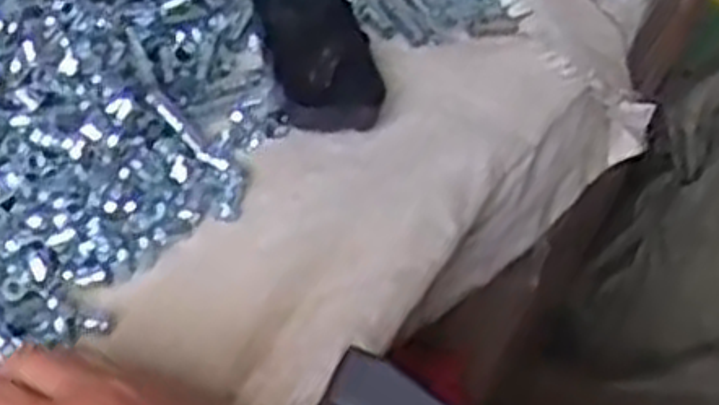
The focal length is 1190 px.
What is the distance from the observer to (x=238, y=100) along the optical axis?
23.51 inches

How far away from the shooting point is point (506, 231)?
0.633 metres

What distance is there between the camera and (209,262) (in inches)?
20.71

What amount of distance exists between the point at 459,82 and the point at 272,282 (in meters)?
0.172

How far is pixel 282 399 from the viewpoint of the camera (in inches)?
18.40

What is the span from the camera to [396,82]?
0.613m

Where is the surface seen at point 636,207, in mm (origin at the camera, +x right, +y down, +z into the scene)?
(291, 5, 1286)

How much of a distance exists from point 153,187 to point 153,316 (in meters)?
0.070

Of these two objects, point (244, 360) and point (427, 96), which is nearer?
point (244, 360)

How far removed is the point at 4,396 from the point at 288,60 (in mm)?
265

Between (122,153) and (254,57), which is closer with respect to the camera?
(122,153)

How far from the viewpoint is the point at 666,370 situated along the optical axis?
1.221 meters

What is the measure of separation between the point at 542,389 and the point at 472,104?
60.1cm

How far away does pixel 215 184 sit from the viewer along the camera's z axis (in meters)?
0.552

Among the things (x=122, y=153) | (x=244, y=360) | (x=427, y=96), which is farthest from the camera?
(x=427, y=96)

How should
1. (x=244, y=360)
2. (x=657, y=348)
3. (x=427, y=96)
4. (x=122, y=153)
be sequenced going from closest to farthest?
(x=244, y=360)
(x=122, y=153)
(x=427, y=96)
(x=657, y=348)

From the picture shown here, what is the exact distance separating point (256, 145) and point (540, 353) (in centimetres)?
66.5

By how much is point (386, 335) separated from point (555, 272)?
2.358ft

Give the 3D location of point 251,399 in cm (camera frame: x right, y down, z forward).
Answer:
(-4.3, 7.7, 46.5)

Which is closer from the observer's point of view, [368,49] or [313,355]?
[313,355]

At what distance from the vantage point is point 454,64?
0.641 meters

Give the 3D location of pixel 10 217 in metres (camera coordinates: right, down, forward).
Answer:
(-0.151, 0.006, 0.504)

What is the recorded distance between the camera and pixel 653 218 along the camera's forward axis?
1.206 meters
